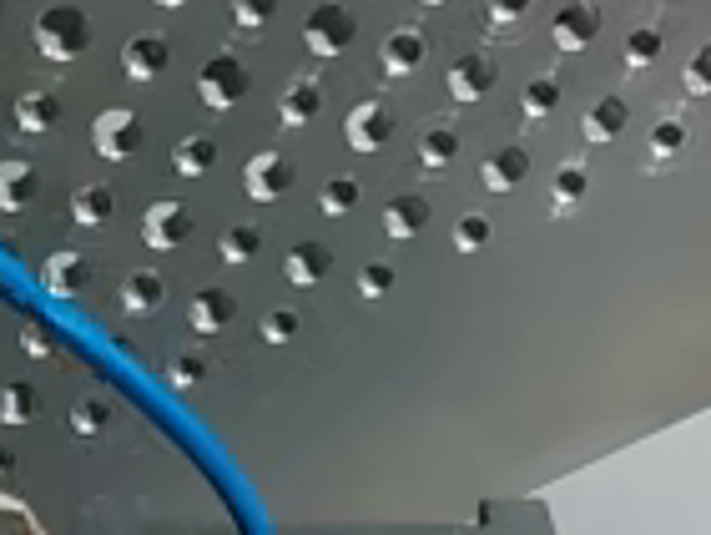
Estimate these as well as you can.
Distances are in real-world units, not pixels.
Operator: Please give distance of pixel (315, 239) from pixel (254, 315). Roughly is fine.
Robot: 2 cm.
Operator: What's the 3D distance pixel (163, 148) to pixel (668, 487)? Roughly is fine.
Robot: 14 cm.
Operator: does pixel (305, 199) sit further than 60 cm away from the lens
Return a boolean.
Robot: False
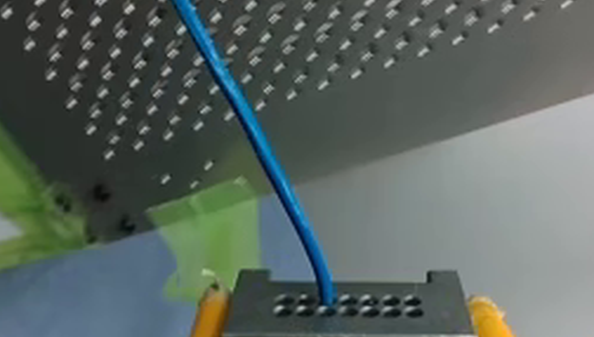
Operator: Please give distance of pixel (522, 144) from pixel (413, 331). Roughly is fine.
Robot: 79 cm.
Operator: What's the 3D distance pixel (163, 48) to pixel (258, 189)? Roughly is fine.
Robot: 12 cm.
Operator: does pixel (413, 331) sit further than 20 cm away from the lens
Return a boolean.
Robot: False
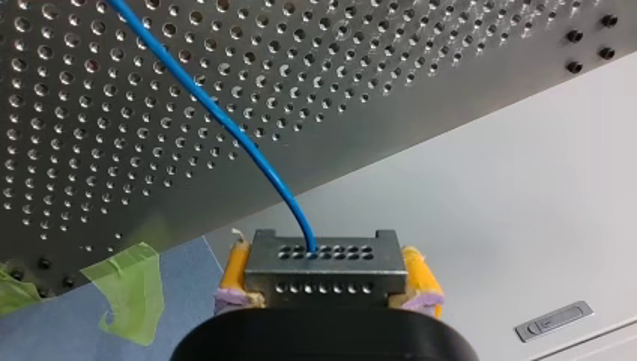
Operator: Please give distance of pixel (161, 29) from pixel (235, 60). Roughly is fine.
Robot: 5 cm.
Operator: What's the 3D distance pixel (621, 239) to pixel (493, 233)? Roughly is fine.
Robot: 20 cm.
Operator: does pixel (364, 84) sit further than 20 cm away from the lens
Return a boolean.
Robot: True
